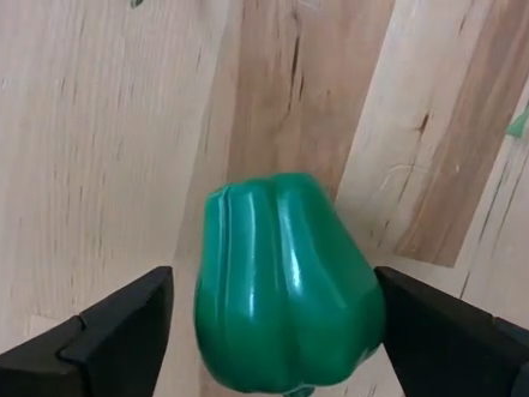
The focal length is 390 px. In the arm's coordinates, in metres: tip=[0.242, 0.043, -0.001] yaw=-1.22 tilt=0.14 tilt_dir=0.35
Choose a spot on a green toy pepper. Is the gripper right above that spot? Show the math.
Green toy pepper: at (284, 294)
Spot straight below the gripper: (280, 287)
Offset right in the picture: about -0.001 m
Offset up in the picture: about 0.008 m
Picture right, in the arm's axes = (cos(yaw), sin(yaw)) = (cos(-1.22), sin(-1.22)) = (0.344, -0.939)
Picture up, in the arm's axes = (-sin(yaw), cos(yaw)) = (0.939, 0.344)
Move = offset right * picture right + offset up * picture up = -0.001 * (0.344, -0.939) + 0.008 * (0.939, 0.344) = (0.007, 0.004) m
Target = tip + move = (0.242, 0.043) + (0.007, 0.004) = (0.249, 0.047) m
Distance to move = sqrt(0.007^2 + 0.004^2) = 0.008 m
Lined up (within 0.02 m)? 0.008 < 0.02, so yes
